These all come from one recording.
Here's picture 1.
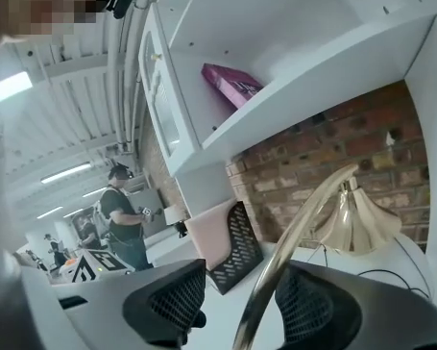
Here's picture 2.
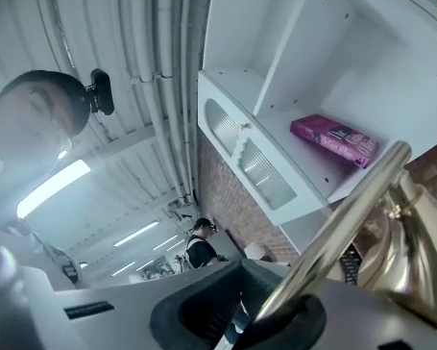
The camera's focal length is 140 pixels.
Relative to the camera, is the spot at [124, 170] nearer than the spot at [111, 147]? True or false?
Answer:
false
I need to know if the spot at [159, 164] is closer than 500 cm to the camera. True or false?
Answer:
true
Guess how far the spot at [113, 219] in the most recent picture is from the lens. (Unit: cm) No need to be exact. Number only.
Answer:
291
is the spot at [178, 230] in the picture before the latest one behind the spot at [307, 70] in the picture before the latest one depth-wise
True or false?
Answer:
true
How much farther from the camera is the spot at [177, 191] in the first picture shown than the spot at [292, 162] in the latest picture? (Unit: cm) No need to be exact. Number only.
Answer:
141
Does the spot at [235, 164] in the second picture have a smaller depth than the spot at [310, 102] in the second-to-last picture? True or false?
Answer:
false
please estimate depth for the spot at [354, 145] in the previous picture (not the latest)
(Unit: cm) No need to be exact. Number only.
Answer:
30
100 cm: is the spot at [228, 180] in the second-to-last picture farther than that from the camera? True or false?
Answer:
false
